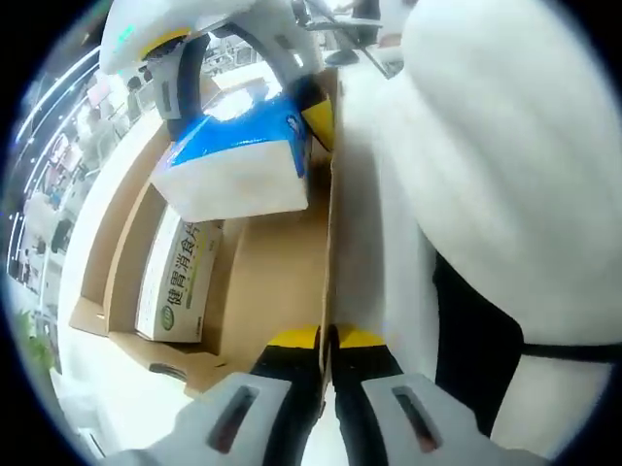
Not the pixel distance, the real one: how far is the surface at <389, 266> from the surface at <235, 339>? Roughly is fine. 0.15 m
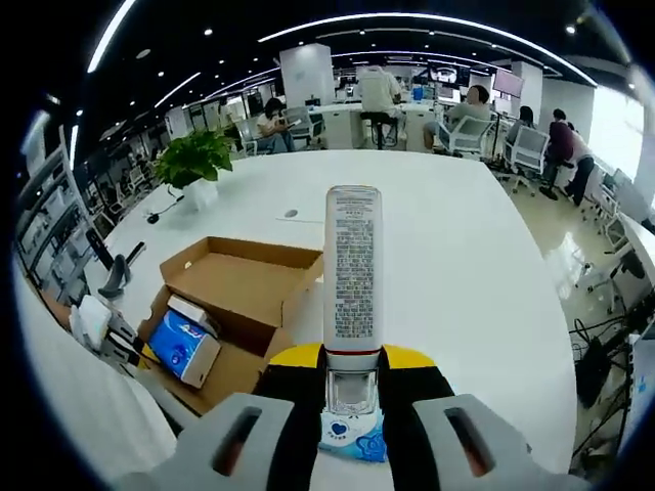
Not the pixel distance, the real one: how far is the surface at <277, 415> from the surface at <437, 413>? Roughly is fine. 0.05 m
